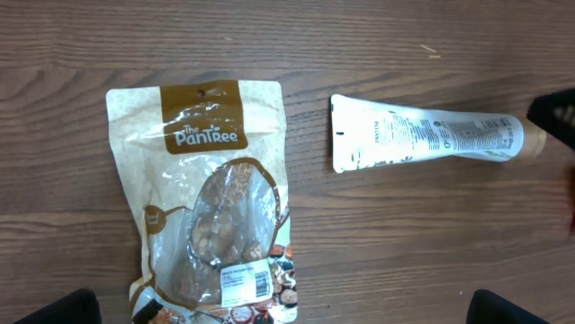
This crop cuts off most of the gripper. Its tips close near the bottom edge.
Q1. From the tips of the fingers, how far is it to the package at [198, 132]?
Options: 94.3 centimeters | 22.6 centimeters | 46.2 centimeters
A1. 22.6 centimeters

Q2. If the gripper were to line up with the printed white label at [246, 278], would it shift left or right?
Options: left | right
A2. left

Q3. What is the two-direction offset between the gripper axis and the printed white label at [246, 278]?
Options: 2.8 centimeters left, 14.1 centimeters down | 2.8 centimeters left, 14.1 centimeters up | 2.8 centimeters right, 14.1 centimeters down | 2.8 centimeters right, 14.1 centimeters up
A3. 2.8 centimeters left, 14.1 centimeters down

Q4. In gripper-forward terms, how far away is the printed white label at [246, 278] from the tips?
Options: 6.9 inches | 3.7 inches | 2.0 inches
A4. 6.9 inches

